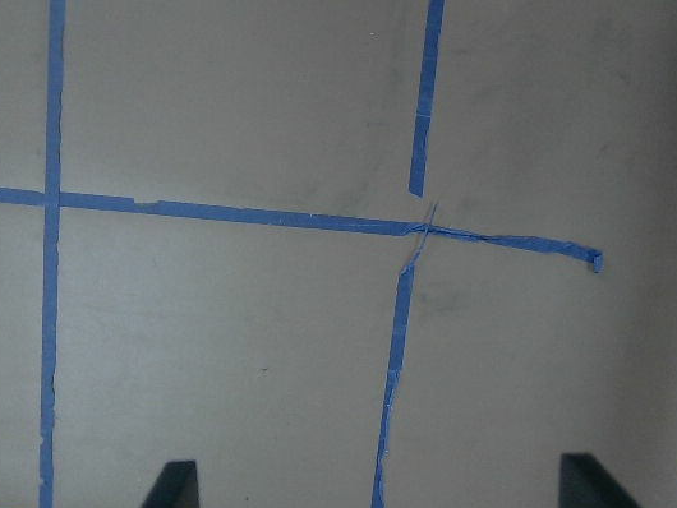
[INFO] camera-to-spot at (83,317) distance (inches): 16.2
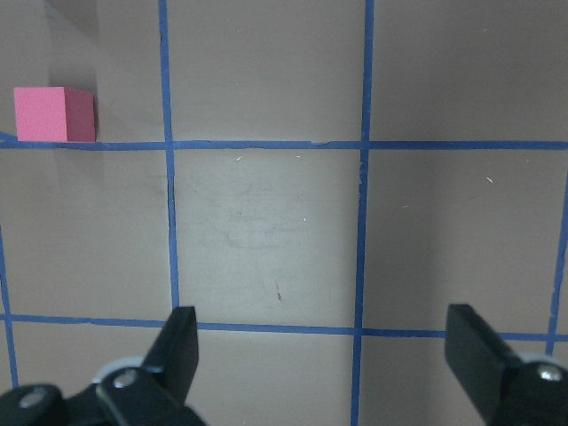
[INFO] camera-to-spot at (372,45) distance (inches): 18.8
